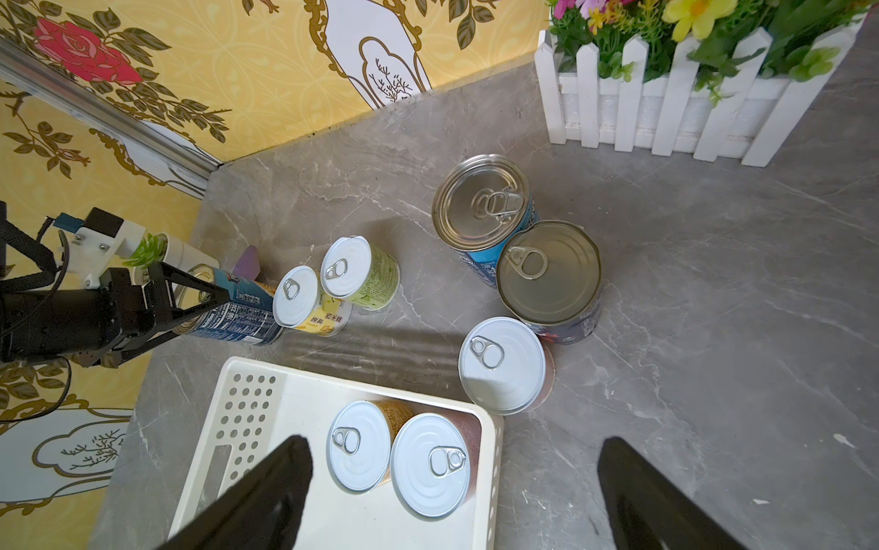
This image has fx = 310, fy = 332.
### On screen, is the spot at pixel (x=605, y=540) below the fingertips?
Yes.

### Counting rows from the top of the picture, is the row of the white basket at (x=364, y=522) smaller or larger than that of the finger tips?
The row number is larger for the white basket at (x=364, y=522).

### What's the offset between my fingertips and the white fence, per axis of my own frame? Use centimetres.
Seen from the gripper's frame, the fingertips reach the white fence by moving 19.0 centimetres to the right, 8.5 centimetres up and 26.2 centimetres forward.

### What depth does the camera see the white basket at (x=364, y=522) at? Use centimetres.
Measured from the camera, the white basket at (x=364, y=522) is 33.0 centimetres away.

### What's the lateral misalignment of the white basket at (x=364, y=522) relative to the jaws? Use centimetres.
The left-right offset of the white basket at (x=364, y=522) with respect to the end effector is 9.2 centimetres to the left.

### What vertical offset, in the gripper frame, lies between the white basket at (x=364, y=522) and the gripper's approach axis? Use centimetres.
The up/down move of the end effector in its own frame that lines it up with the white basket at (x=364, y=522) is 27.8 centimetres down.

